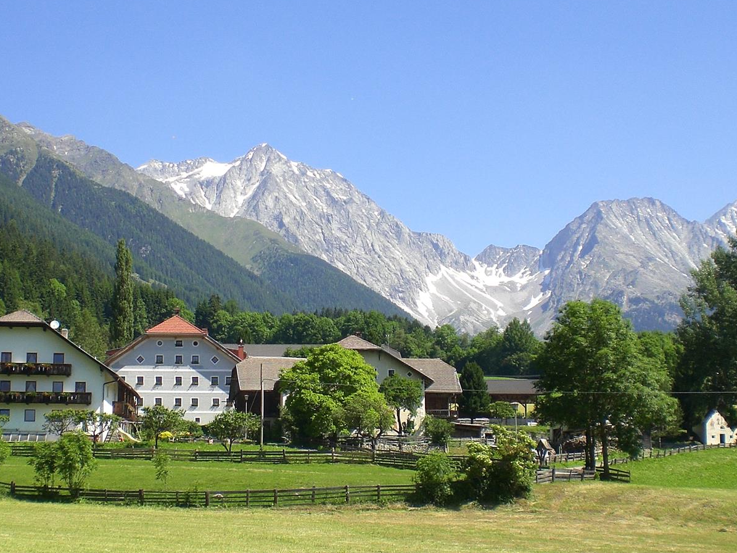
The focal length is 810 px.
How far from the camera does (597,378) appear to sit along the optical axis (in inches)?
2396

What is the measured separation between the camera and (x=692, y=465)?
6650 cm

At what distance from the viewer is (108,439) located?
223 feet

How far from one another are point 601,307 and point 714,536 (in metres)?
29.8

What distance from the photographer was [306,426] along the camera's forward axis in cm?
7186

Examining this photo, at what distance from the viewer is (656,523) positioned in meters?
38.4

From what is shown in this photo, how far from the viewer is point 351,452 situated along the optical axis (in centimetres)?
6281

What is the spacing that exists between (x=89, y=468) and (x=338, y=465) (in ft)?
71.8

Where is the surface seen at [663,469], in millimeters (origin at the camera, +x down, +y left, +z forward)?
(15196, -22979, 63962)

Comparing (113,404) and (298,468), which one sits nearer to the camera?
(298,468)

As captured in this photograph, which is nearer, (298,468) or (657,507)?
(657,507)

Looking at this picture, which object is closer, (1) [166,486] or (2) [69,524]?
(2) [69,524]

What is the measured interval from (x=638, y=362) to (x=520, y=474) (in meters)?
22.2

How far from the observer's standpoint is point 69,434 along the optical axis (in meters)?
40.8

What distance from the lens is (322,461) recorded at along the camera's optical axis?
5841 cm

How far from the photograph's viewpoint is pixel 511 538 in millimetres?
31360

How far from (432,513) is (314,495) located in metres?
6.04

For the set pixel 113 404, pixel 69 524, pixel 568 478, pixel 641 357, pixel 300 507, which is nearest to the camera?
pixel 69 524

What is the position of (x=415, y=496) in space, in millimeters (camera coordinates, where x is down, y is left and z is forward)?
(11911, -2539, 43200)

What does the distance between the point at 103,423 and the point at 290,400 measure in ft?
54.6

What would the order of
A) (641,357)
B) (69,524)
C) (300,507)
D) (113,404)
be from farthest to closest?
(113,404), (641,357), (300,507), (69,524)

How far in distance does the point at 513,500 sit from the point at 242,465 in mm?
20189

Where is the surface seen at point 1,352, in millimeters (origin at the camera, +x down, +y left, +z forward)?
(6888, 33068, 70200)
